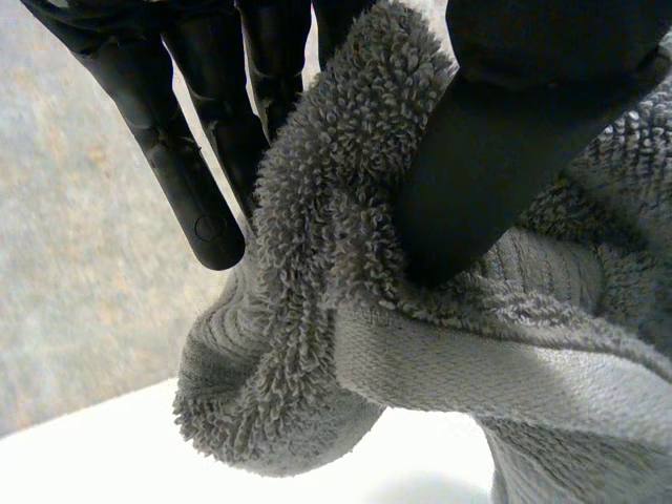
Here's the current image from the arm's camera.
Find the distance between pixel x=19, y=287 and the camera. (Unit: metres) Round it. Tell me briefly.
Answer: Seen from the camera, pixel x=19, y=287 lies at a depth of 0.64 m.
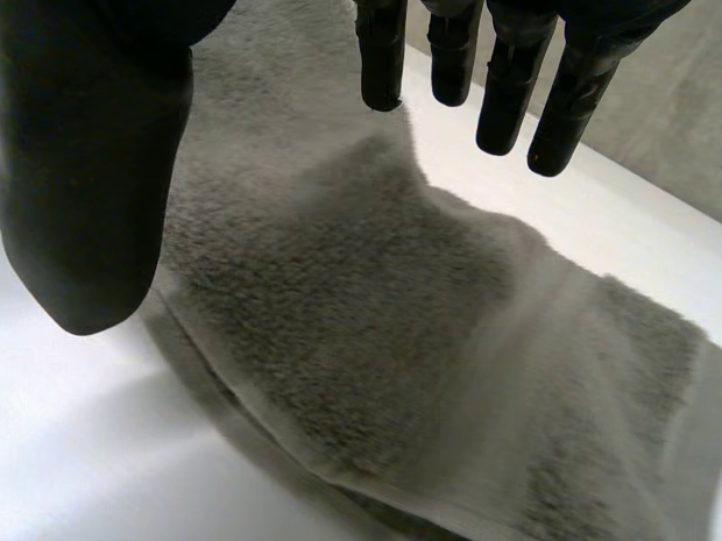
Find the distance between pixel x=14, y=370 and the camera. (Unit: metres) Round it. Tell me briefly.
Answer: Seen from the camera, pixel x=14, y=370 lies at a depth of 0.21 m.
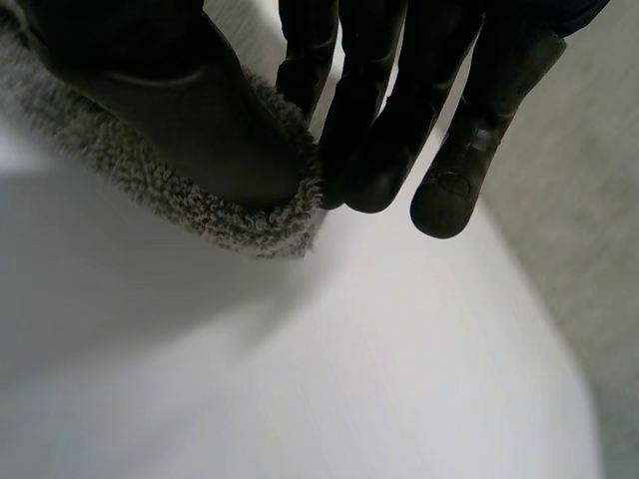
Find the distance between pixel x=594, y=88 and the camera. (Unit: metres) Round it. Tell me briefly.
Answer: Seen from the camera, pixel x=594, y=88 lies at a depth of 0.49 m.
